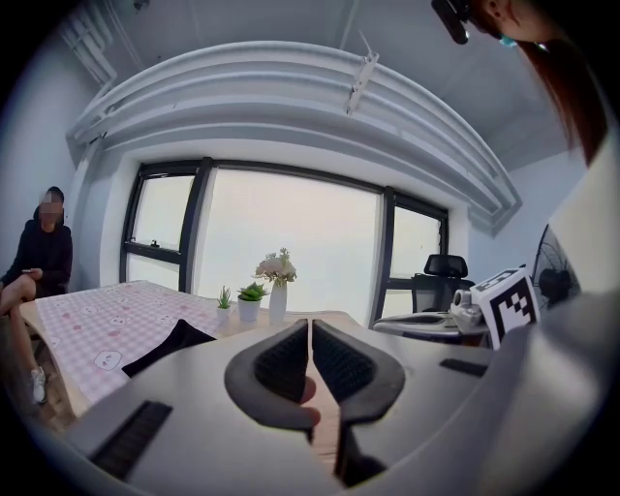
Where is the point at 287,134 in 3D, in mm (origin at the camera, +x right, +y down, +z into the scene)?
(-160, -797, 866)

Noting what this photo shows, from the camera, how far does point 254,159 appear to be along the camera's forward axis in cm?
108.7

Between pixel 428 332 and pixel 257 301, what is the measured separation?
0.606 meters

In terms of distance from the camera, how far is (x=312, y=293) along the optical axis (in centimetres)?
120.6

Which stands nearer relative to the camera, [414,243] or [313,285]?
[313,285]

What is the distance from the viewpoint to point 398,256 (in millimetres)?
1303

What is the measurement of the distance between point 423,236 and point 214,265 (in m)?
2.087

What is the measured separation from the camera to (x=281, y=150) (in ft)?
3.117

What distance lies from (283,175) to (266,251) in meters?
0.682

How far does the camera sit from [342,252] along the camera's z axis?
1262mm

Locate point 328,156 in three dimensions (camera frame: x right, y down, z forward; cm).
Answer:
(13.8, -67.2, 96.7)

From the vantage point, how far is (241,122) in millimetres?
827

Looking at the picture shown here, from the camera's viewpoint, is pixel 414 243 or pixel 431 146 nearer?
pixel 431 146

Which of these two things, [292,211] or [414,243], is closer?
[292,211]

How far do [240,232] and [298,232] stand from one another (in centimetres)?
48.8

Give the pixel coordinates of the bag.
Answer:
(166,346)

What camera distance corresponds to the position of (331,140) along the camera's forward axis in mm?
910

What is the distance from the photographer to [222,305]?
0.556 m
